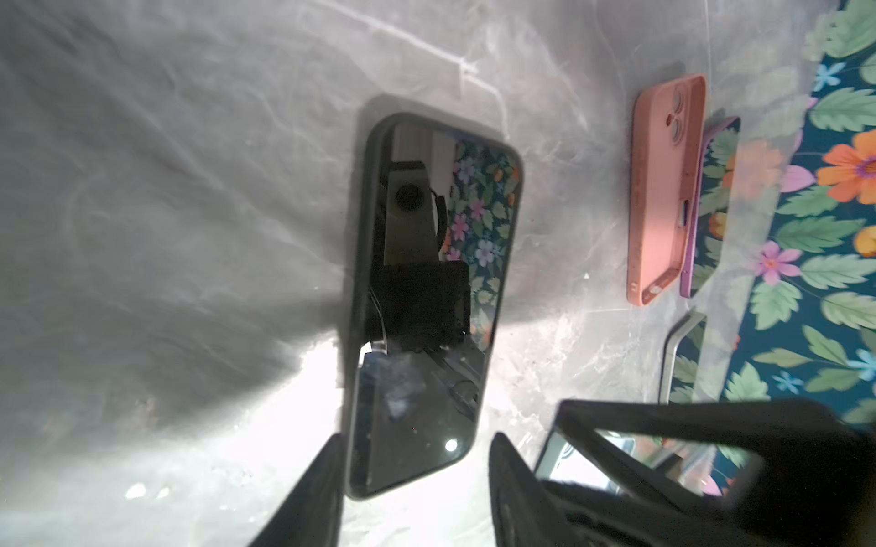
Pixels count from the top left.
Estimate the left/right move needed to align the gripper with the salmon-pink phone case @ 670,105. (Unit: cm) Roughly is fine. Digits only. Positive means right.
+18
According to the camera on the gripper, do we move up or down to point at the salmon-pink phone case @ 670,105?
up
How far left or right should I steer the arm to line up with the pink phone case @ 725,122, in cm? Roughly is fine. Digits only. Count right as positive.
+26
How far forward until the jaws are level with the pink phone case @ 725,122, in cm? Roughly is fine. Digits only.
22
Is the salmon-pink phone case @ 670,105 beyond where the jaws end up after a 43 centimeters advance along their pointing direction?
No
